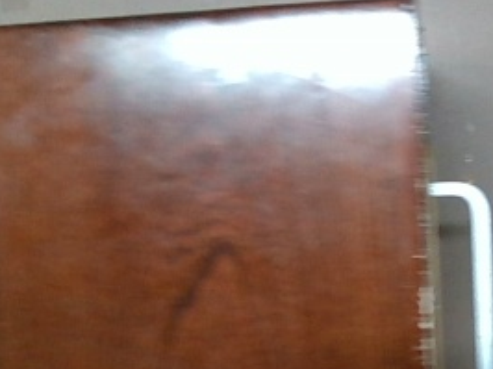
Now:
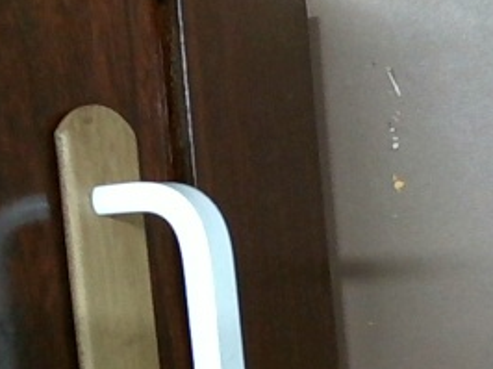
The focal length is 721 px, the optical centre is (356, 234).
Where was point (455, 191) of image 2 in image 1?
out of view
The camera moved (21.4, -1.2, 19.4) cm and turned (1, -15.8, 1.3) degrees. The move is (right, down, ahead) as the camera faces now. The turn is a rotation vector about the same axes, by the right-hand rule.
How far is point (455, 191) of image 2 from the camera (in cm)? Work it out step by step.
Same point in image 1: out of view, so can't triangulate
Depth by eye: about 30.8 cm
